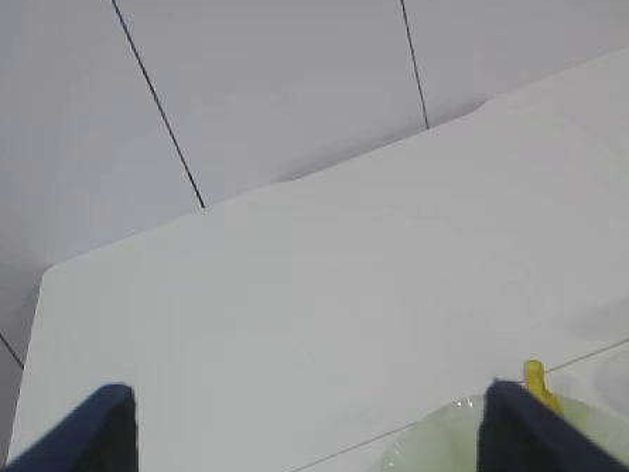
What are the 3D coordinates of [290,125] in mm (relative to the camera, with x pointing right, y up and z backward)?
(-39, 178, -1118)

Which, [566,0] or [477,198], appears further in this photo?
[566,0]

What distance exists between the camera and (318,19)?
1.04m

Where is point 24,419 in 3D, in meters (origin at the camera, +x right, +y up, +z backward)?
(-0.347, -0.219, -0.824)

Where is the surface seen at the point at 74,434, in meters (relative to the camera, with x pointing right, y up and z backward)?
(-0.034, -0.028, -0.096)

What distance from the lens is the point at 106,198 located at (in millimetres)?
1103

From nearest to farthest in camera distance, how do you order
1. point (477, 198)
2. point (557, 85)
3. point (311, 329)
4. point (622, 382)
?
point (622, 382) < point (311, 329) < point (477, 198) < point (557, 85)

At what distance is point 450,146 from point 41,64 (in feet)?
2.02

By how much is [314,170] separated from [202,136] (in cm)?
19.8

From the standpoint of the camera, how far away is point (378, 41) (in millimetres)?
1083

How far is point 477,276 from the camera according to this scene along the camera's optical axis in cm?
81.2

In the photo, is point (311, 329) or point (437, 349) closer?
point (437, 349)

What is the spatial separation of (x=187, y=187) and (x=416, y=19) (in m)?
0.44

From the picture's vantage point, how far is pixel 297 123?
3.674 ft

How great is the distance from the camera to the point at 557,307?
734 mm

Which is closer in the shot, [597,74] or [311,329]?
[311,329]

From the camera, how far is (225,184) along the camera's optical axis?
1.14 m

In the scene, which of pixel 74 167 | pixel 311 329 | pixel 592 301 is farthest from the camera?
pixel 74 167

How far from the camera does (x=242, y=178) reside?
1.15 m

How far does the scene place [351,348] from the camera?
768 millimetres

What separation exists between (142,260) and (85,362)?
0.736ft

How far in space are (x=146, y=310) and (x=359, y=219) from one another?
32.4cm

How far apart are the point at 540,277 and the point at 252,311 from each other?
1.138ft
